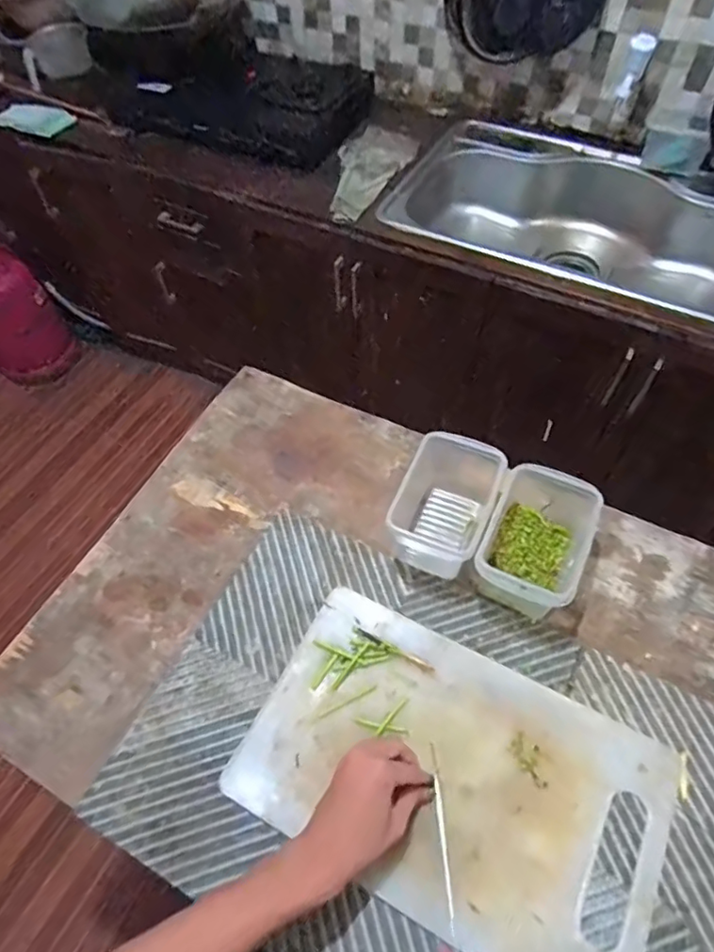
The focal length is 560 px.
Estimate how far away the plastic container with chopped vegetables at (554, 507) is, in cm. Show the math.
Endpoints: (569, 475), (513, 610)
Real size: about 16.8 cm
Size in the image = sqrt((569 - 513)^2 + (610 - 475)^2) = 146 px
Distance from the camera = focal length * real size / size in the image = 560 * 16.8 / 146 = 64.4 cm
